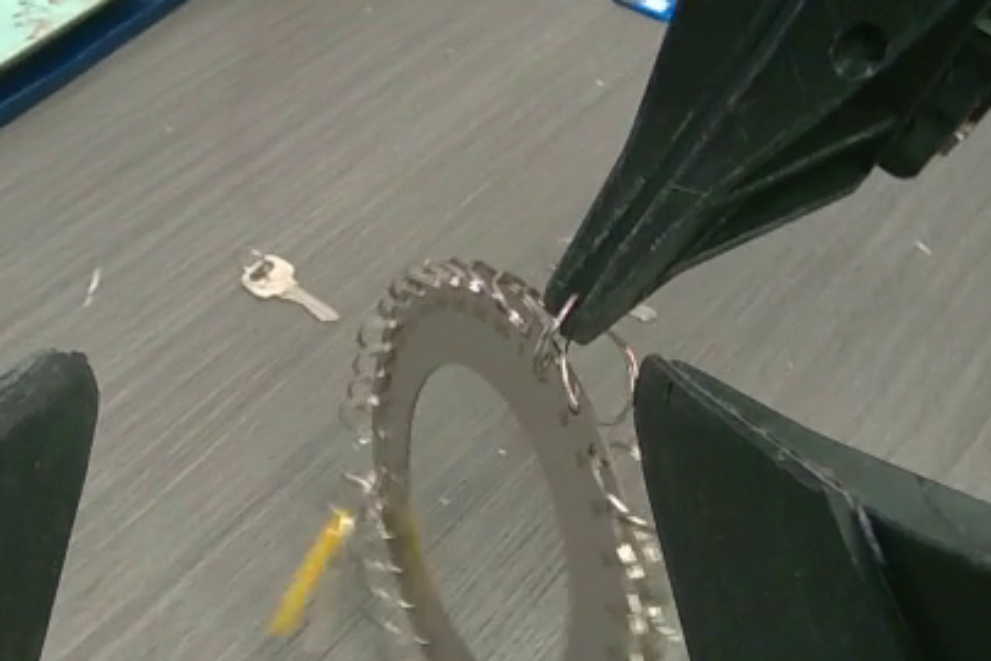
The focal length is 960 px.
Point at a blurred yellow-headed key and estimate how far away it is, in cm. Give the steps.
Location: (311, 569)
Endpoints: (278, 635), (344, 510)
Span in the image = sqrt((344 - 278)^2 + (635 - 510)^2) = 141 px
Actual span ≈ 5.5 cm
Distance from the camera = focal length * actual span / span in the image = 960 * 5.5 / 141 = 37.4 cm
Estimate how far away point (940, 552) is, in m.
0.07
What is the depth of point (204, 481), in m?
0.41
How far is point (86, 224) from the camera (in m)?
0.49
